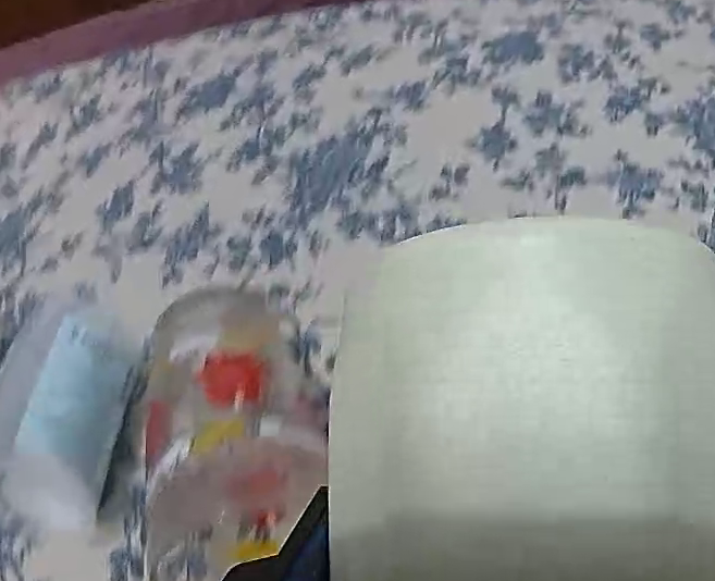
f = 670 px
**the depth at the point at x=315, y=111?**
43.4 centimetres.

**Distance of the grey cup at x=547, y=564 from the lens?**
8.2 centimetres.

**How far away from the viewer does the point at x=646, y=81 sit?**
40.3 centimetres.

